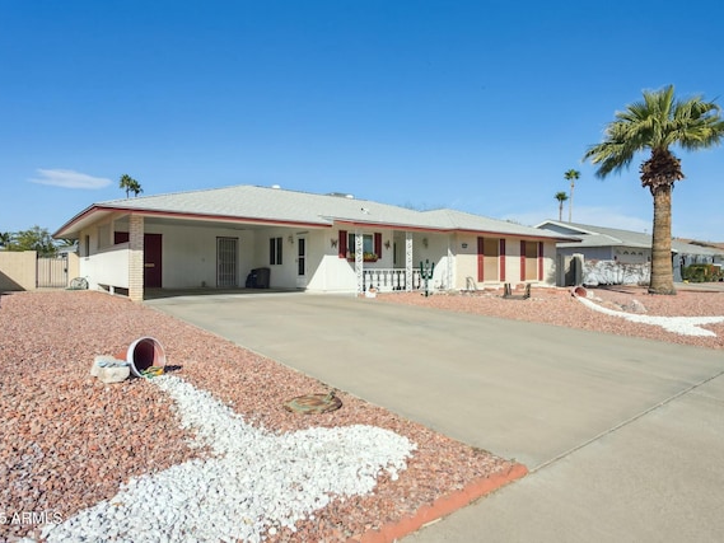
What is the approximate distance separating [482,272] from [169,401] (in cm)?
1979

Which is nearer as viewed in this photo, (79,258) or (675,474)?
(675,474)

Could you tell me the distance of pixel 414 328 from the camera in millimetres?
10475

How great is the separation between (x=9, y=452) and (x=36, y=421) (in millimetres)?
512

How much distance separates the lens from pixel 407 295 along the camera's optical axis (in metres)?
18.0

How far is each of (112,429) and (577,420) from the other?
4.40 m

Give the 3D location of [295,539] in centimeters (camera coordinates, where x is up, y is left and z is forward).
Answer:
(-152, 37, 274)

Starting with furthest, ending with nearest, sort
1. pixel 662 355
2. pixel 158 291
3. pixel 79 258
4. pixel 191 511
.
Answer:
pixel 79 258 → pixel 158 291 → pixel 662 355 → pixel 191 511

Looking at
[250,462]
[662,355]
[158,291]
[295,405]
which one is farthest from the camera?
[158,291]

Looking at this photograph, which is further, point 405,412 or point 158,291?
point 158,291

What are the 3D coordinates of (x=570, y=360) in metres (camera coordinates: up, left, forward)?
(-1.46, -3.43, 7.82)

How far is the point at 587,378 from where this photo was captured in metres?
6.71

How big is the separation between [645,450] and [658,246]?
1799 cm

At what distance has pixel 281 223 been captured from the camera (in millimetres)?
16837

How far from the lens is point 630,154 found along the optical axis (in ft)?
66.8

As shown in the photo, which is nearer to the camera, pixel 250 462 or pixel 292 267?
pixel 250 462

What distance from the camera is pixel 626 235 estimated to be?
38.5 metres

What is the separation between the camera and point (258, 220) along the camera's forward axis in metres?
16.4

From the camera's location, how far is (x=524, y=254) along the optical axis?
25.1 metres

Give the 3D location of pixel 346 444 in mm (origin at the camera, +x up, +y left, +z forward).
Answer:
(-1427, 123, 3989)

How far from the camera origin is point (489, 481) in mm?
3531

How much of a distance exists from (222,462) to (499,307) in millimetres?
11931

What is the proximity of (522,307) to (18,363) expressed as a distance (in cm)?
1222
